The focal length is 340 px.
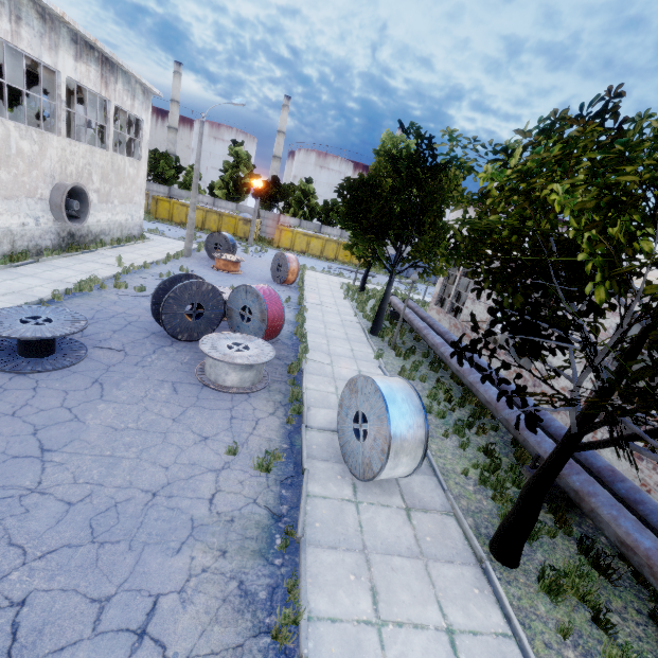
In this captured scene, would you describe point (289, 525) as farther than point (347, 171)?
No

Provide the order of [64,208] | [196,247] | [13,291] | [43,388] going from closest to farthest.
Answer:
[43,388] < [13,291] < [64,208] < [196,247]

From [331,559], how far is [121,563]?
289 centimetres

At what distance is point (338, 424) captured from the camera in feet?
25.6

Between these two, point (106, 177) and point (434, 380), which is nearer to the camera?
point (434, 380)

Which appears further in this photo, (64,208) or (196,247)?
(196,247)

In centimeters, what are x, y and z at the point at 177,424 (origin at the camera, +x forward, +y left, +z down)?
(721, 323, 203)

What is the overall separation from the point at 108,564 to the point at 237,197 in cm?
4770

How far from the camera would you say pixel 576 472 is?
6.86m

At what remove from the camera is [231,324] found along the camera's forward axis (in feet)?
40.1

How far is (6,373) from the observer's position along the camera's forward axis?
741 cm

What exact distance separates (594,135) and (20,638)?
25.9 feet

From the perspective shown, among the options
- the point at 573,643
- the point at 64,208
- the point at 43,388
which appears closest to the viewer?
the point at 573,643

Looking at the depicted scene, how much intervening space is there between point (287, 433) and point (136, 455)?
3048 mm

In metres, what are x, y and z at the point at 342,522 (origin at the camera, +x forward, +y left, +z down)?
(5.88, -0.23, 3.35)

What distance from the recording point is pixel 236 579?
4604 mm

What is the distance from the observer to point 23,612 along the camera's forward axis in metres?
3.73

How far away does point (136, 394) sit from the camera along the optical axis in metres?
7.81

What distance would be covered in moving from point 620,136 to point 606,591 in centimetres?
717

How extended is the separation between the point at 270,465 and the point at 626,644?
5.69m

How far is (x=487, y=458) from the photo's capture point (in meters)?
8.85

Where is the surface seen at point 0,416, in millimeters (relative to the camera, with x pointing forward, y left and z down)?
(6226, 6078, 1625)

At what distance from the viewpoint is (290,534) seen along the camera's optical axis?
5.37 meters
